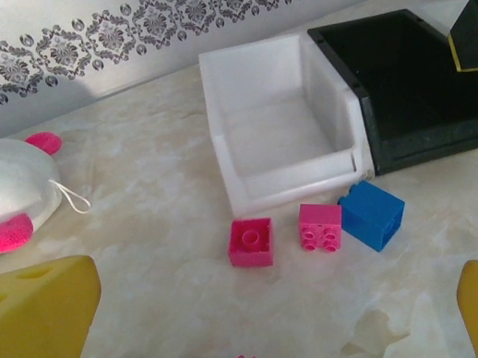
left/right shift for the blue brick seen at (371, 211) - 7.0 centimeters right.
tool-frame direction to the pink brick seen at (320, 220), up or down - Down.
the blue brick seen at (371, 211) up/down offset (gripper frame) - 9.0 centimeters down.
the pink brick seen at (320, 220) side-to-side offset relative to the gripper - 3.2 centimeters right.
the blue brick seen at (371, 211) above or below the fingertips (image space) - Above.
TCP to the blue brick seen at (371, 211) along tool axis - 15.1 centimeters.
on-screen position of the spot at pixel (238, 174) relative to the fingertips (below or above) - Above.
